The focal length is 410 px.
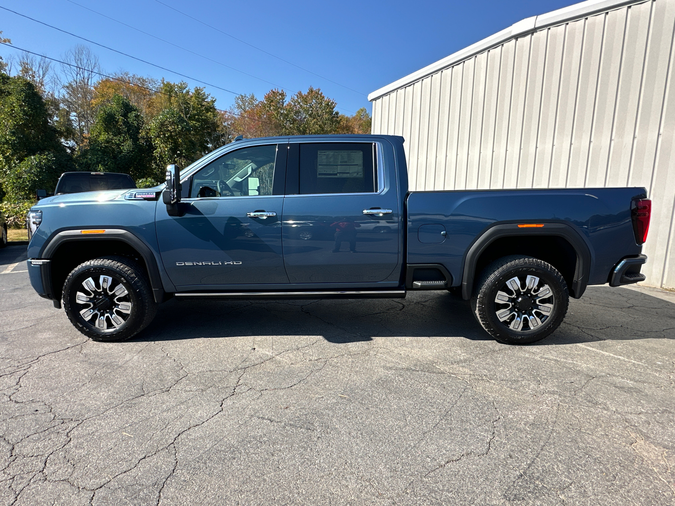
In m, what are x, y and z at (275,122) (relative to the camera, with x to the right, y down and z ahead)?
(-6.02, -12.73, 39.56)

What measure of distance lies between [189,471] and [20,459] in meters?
1.02

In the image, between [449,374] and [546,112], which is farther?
[546,112]

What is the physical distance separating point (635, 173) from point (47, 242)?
8251mm

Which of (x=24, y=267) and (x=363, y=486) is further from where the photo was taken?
(x=24, y=267)

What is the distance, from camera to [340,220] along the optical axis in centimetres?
386

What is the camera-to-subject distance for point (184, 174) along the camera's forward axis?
3.99 meters

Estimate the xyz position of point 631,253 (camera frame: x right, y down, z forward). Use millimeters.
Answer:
(2831, 6, 3910)

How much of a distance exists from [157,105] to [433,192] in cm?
3723

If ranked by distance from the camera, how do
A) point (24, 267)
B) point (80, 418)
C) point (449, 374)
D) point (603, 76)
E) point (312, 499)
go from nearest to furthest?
point (312, 499)
point (80, 418)
point (449, 374)
point (603, 76)
point (24, 267)

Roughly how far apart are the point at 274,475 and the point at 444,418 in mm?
1191

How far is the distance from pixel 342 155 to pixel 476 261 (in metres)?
1.73

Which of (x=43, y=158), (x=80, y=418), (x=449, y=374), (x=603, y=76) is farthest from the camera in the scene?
(x=43, y=158)

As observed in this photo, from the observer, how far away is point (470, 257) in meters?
3.86

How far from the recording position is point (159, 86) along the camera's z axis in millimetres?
38625

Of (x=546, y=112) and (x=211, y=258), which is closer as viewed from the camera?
(x=211, y=258)

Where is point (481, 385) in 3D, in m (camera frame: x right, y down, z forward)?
(1.13, 1.04, 3.19)

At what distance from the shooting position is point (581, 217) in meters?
3.81

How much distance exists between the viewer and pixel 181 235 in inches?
153

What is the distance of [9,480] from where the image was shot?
7.09ft

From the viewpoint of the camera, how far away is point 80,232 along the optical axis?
153 inches

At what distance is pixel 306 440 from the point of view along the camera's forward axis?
2502 millimetres

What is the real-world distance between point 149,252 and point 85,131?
34171mm
